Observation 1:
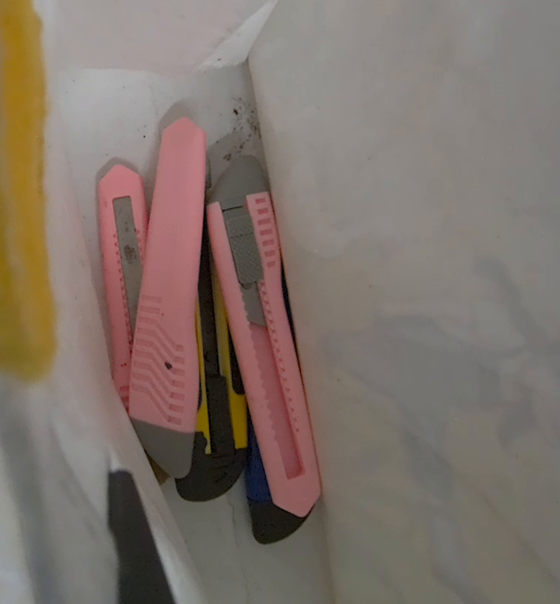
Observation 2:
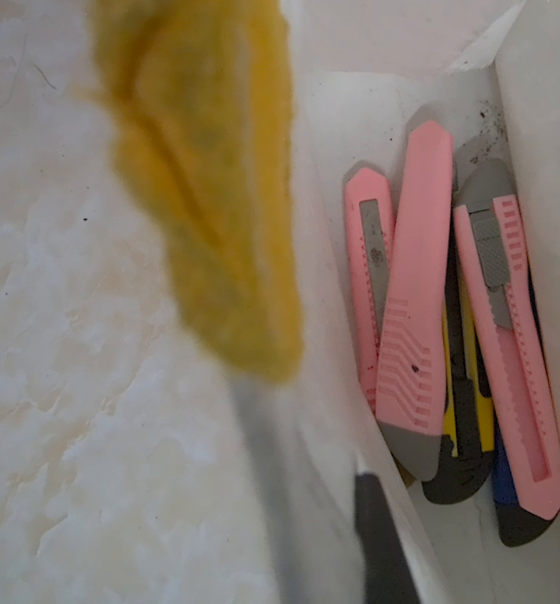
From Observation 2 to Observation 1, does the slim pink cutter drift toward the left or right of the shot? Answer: Left.
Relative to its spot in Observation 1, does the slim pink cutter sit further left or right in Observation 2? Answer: Right.
